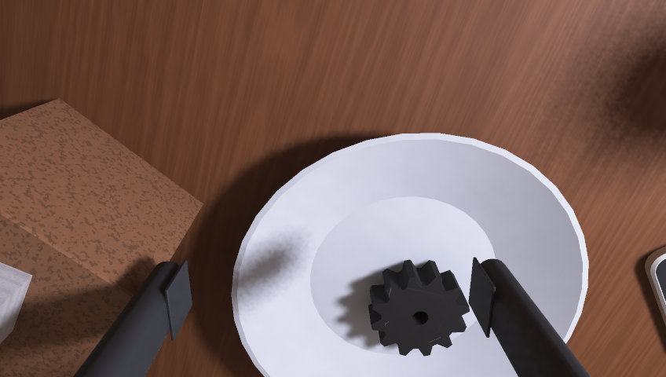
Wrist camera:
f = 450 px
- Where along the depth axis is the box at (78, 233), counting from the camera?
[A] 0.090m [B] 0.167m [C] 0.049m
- [B] 0.167m
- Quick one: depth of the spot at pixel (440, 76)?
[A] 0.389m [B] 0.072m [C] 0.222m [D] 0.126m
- [C] 0.222m
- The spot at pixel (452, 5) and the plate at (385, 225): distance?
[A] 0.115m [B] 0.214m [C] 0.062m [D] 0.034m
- [A] 0.115m
